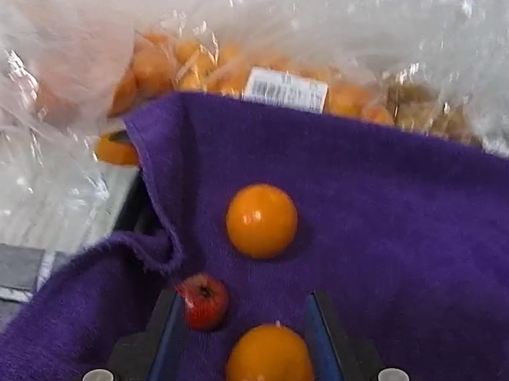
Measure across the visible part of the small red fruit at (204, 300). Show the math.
Physical size ≈ 2.2 cm
Endpoints: (197, 275), (213, 328)
Size in pixels = √((213 − 197)² + (328 − 275)²) = 55 px
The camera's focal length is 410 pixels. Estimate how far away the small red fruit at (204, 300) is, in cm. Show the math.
Depth = focal length × physical size ÷ size in pixels = 410 × 2.2 ÷ 55 = 16.4 cm
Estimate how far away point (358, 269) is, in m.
0.200
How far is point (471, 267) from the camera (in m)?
0.212
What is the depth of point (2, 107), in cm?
20.2
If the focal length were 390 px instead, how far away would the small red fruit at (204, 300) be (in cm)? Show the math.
Depth = focal length × physical size ÷ size in pixels = 390 × 2.2 ÷ 55 = 15.6 cm
